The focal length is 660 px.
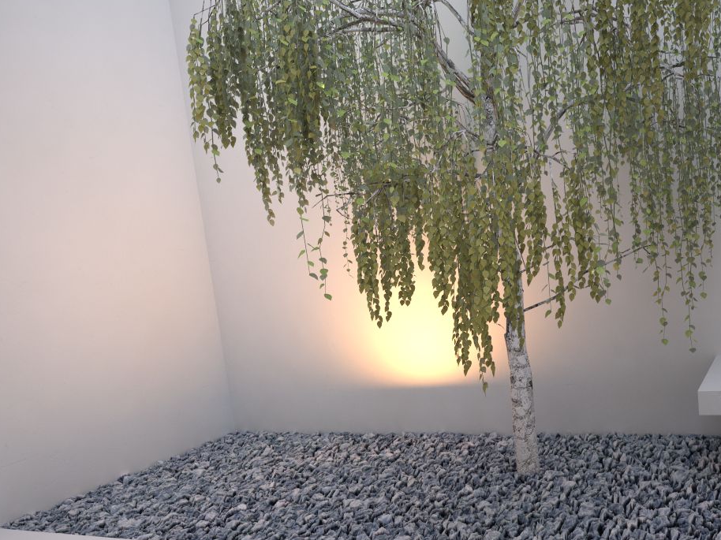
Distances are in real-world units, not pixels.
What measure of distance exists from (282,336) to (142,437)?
943 millimetres

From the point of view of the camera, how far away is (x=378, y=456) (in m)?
3.65

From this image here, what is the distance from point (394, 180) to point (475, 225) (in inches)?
15.9

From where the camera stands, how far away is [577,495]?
263 cm

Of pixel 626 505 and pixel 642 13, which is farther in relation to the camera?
pixel 626 505

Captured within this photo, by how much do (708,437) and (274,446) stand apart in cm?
257

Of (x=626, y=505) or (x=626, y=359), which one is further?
(x=626, y=359)

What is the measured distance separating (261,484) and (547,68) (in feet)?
8.20

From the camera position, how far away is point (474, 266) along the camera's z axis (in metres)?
1.87

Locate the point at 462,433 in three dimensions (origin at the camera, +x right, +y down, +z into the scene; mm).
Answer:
(582, 948, 3821)

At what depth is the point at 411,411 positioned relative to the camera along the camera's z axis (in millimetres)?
4015

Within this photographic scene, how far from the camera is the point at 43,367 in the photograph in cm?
394

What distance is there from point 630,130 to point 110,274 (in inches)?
123

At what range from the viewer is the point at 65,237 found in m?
4.11

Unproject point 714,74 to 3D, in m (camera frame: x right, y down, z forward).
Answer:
(1.39, -0.82, 2.51)

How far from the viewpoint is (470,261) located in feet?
6.74

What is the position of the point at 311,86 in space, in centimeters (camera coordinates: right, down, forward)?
(-15, -57, 224)

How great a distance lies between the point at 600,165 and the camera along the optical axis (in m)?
2.19

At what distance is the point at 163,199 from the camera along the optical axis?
181 inches

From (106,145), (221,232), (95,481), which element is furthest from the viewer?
(221,232)

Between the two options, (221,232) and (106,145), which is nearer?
(106,145)

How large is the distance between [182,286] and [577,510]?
3006 millimetres

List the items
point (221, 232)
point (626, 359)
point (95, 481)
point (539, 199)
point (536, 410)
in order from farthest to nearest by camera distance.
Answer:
point (221, 232) → point (95, 481) → point (536, 410) → point (626, 359) → point (539, 199)
